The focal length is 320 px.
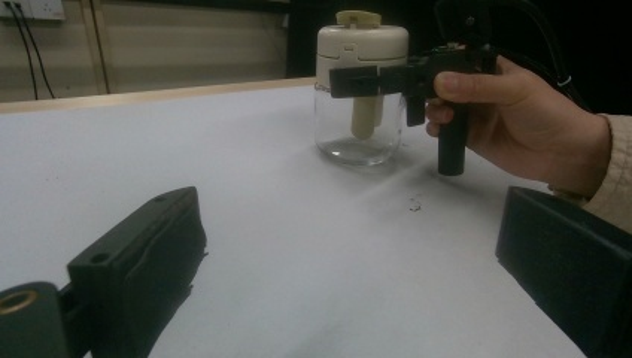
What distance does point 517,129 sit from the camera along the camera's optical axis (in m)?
0.238

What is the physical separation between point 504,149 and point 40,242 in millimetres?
324

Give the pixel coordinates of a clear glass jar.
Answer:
[356, 139]

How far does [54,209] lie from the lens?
0.673 ft

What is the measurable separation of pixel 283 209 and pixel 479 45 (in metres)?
0.192

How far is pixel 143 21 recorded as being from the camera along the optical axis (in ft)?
4.313

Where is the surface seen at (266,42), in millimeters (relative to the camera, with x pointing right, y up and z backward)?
(-271, 738, -1742)

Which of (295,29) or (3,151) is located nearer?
(3,151)

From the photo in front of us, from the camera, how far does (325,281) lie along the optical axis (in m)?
0.189

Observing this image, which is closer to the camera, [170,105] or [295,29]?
[170,105]

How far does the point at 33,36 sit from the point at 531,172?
150.0 cm

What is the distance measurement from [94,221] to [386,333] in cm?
18.6

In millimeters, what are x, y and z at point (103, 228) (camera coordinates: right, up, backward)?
(-130, -30, -197)

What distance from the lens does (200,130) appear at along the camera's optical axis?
0.331m

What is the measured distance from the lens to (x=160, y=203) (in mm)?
78

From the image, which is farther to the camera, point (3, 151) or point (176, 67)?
point (176, 67)

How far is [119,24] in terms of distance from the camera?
1.264m

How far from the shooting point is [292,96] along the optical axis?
0.468 meters
